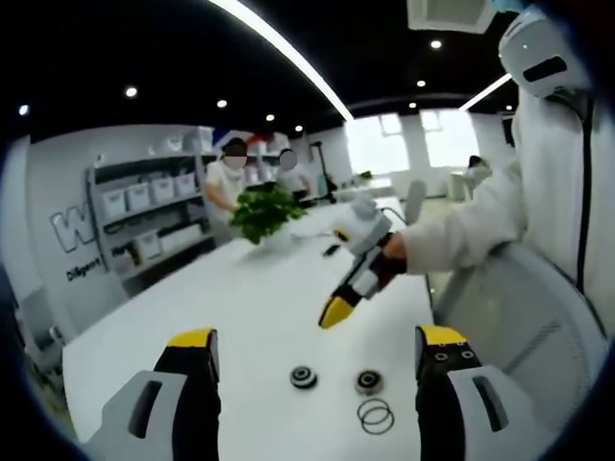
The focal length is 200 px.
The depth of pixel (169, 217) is 236 centimetres.
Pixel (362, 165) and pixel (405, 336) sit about 527 centimetres from each other.
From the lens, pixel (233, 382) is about 28 centimetres away.
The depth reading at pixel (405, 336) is 32 centimetres.
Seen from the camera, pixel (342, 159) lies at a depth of 519 centimetres.
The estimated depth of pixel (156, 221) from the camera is 214 centimetres.
